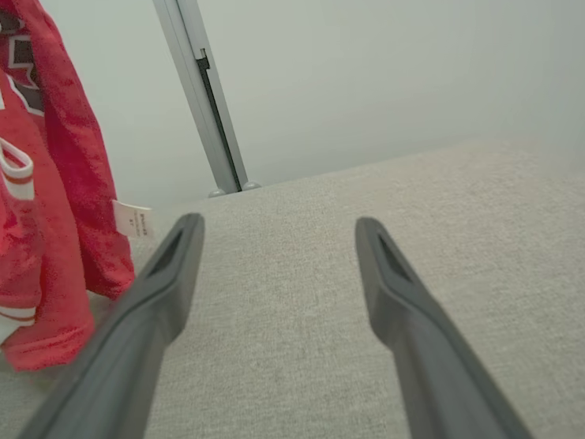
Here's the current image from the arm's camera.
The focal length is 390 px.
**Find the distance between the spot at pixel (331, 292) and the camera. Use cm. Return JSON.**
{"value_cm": 26.5}

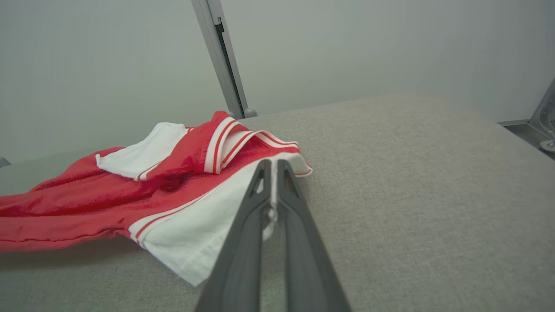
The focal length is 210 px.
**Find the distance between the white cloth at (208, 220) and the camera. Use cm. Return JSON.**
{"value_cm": 13.5}

